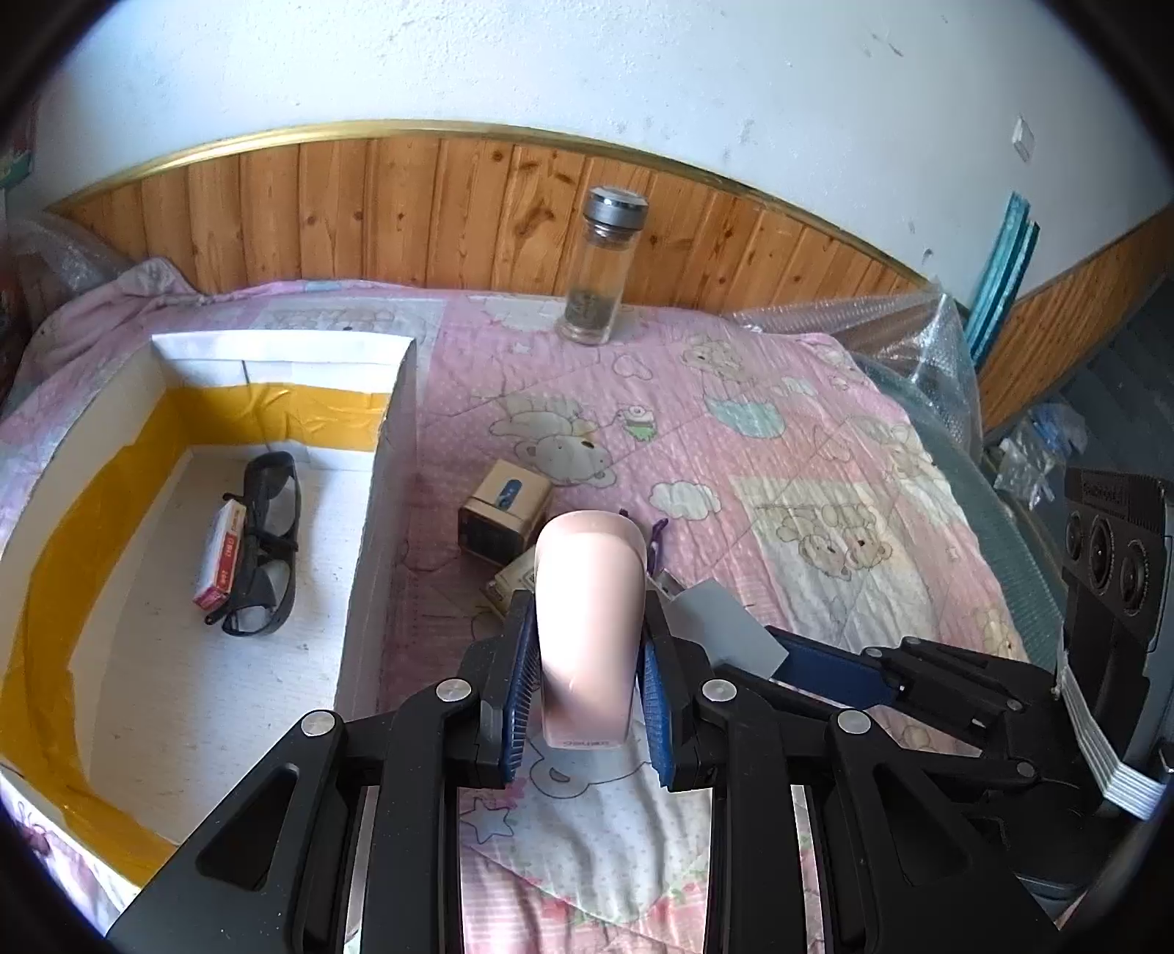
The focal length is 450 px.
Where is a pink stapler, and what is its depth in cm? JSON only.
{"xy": [588, 555], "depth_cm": 9.1}
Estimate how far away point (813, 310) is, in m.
0.695
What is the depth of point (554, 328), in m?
0.537
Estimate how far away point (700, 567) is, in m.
0.338
